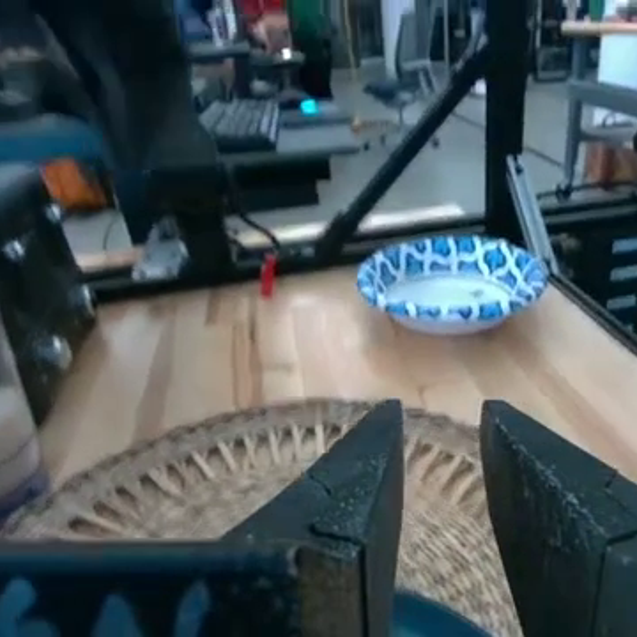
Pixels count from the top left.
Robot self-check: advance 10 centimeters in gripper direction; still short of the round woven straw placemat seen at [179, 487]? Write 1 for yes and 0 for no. 1
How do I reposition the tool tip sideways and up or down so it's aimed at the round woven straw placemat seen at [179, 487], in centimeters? Left: 14.7 centimeters / down: 16.9 centimeters
